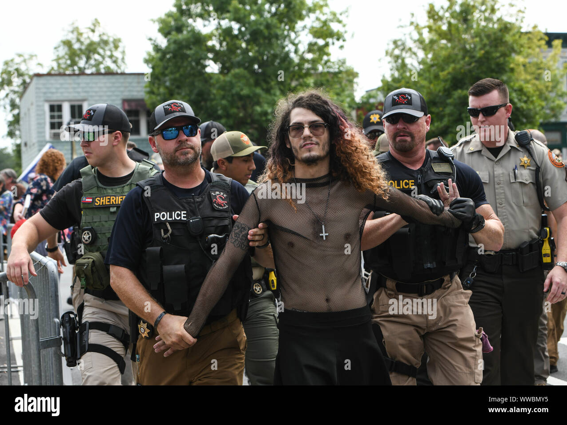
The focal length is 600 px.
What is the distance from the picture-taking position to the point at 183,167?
133 inches

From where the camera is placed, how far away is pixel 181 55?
93.5 feet

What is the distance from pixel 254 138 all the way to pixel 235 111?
2.01 m

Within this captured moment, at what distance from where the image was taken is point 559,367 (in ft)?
20.9

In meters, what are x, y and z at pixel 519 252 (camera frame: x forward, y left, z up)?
(4.50, -1.77, -0.30)

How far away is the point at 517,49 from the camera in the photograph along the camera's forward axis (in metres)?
21.5

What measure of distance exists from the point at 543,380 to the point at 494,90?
2.43 meters

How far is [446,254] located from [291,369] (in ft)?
4.22

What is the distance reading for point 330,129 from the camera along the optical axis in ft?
10.6

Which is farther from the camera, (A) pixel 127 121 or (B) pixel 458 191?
(A) pixel 127 121

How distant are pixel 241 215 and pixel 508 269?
2.37m

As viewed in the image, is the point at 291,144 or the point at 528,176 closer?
the point at 291,144

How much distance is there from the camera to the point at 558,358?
6471 mm

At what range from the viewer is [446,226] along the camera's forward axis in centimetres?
332

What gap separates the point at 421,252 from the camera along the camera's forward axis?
367 centimetres

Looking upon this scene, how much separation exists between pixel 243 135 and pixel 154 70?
25.8 meters

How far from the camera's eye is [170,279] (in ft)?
10.3

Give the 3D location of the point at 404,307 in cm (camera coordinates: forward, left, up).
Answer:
(377, -76, -60)

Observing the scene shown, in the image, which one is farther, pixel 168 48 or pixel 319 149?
pixel 168 48

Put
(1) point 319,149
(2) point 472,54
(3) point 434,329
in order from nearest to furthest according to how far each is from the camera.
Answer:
1. (1) point 319,149
2. (3) point 434,329
3. (2) point 472,54

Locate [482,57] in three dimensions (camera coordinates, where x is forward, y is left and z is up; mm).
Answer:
(21446, -7103, 5525)

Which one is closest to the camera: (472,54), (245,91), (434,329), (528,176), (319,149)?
(319,149)
